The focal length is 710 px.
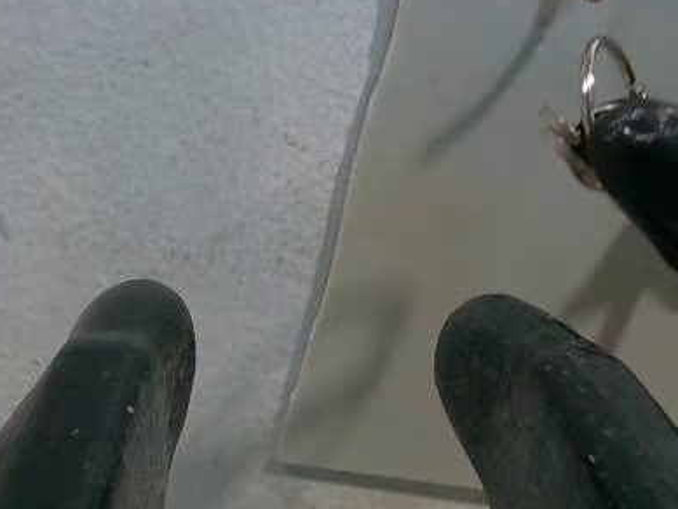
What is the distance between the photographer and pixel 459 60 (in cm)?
20.0

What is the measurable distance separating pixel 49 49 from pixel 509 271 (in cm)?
14.9

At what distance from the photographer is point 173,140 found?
197 millimetres

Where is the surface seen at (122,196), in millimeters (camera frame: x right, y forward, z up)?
(-63, 200, 17)

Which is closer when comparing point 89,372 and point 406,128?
point 89,372

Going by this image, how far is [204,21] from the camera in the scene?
188 millimetres

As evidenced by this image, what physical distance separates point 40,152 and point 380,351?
120mm

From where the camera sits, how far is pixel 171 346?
0.086m

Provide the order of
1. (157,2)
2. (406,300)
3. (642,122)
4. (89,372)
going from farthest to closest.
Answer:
(406,300), (157,2), (642,122), (89,372)

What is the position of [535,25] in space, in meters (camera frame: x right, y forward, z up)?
(0.053, 0.199, 0.063)

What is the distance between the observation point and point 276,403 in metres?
0.230

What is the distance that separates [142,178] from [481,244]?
0.104 m

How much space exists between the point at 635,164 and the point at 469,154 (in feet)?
0.215

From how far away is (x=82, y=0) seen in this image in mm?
180

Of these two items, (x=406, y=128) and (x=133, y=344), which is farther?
(x=406, y=128)

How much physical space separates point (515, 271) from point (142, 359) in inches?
6.60

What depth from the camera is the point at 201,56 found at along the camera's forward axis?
0.191m

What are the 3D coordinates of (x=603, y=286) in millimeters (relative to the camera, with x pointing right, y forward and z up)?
(82, 229, -10)

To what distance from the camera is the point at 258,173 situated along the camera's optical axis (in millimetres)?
204

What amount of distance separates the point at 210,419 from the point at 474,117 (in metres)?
0.126

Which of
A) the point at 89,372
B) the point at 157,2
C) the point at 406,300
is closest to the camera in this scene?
the point at 89,372

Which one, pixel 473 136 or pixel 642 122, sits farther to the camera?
pixel 473 136

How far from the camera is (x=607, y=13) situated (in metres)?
0.200
